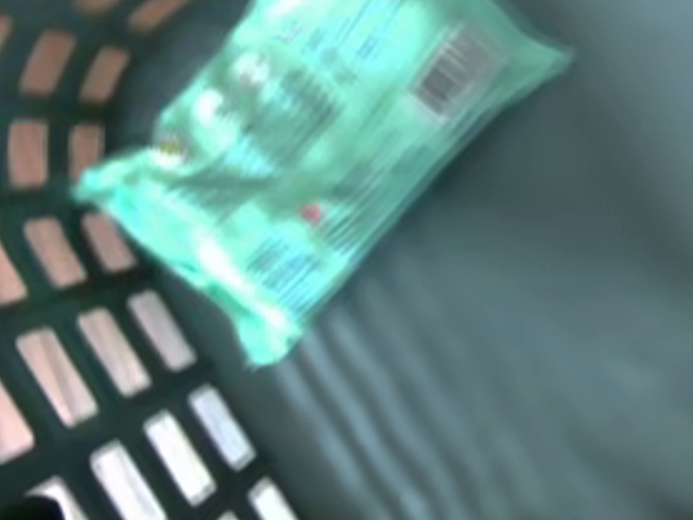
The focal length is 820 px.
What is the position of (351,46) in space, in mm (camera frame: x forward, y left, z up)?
(234, -2, 61)

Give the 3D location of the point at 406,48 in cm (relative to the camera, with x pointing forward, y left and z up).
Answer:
(23.1, -1.8, 6.0)

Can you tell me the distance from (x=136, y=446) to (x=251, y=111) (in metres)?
0.099

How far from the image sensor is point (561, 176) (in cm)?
24.3

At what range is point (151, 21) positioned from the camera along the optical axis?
0.251 m

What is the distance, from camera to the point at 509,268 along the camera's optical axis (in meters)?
0.251

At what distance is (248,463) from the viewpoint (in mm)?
267

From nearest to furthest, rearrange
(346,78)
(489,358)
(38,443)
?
(38,443), (346,78), (489,358)

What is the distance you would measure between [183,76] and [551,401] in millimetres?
153

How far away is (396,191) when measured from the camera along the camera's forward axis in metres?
0.239

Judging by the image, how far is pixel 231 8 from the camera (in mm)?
253

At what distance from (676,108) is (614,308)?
64 millimetres

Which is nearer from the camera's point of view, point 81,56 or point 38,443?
point 38,443

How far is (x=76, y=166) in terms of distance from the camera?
10.10 inches

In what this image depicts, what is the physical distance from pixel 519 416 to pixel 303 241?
0.088 metres

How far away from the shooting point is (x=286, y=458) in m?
0.278

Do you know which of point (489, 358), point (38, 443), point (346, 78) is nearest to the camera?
point (38, 443)

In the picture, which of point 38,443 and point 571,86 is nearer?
point 38,443

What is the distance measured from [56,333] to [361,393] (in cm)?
9.4

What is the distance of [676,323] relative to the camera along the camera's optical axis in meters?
0.237

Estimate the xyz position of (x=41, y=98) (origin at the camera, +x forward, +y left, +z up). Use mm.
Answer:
(242, 83, 45)

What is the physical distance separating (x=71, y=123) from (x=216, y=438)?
10.4cm

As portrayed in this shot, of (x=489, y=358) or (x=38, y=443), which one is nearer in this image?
(x=38, y=443)
